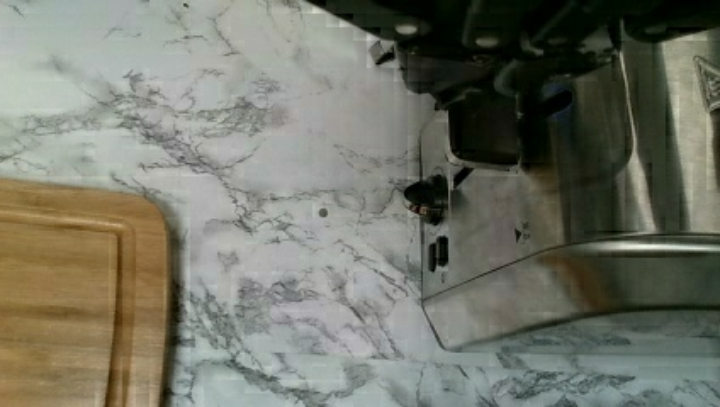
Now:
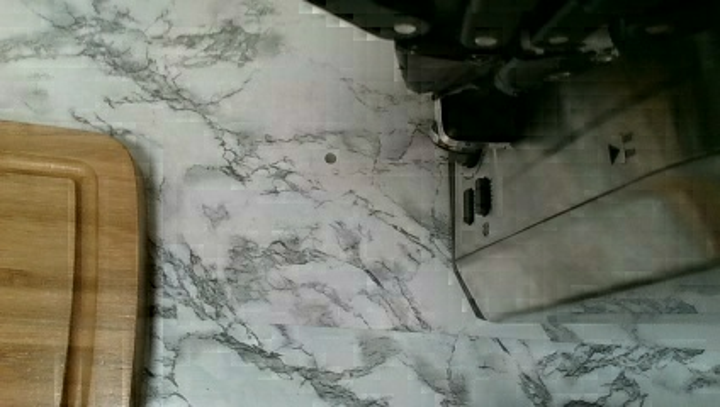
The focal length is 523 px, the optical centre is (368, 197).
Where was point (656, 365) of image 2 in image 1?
[593, 389]
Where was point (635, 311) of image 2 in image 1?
[577, 343]
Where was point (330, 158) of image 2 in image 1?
[322, 213]
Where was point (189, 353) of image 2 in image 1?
[204, 376]
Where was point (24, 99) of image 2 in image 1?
[73, 164]
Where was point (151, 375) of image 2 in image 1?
[173, 394]
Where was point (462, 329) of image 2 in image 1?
[429, 358]
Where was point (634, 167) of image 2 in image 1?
[528, 246]
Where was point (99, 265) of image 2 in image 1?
[135, 304]
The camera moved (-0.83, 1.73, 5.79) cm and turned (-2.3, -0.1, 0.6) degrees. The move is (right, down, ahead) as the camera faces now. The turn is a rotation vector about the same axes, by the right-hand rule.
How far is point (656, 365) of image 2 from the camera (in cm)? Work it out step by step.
In image 1: (593, 389)
Lens distortion: small
Corrected for the turn = (593, 389) rotated by (2.3, 0.1, -0.6) degrees = (593, 363)
Parallax in x = 593 − 656 = -63 px
Pixels from centre = 593 − 368 = 225 px
Depth = (focal length × move right − pixels from centre × move ahead) ÷ parallax = (523 × (-0.83) − 225 × 5.79) ÷ (-63) = (-434.09 − 1302.75) ÷ (-63) = -1736.84 ÷ (-63) = 27.6 cm
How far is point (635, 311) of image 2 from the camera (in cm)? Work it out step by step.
In image 1: (577, 343)
Lens distortion: small
Corrected for the turn = (577, 343) rotated by (2.3, 0.1, -0.6) degrees = (577, 319)
Parallax in x = 577 − 635 = -58 px
Pixels from centre = 577 − 368 = 209 px
Depth = (focal length × move right − pixels from centre × move ahead) ÷ parallax = (523 × (-0.83) − 209 × 5.79) ÷ (-58) = (-434.09 − 1210.11) ÷ (-58) = -1644.2 ÷ (-58) = 28.3 cm
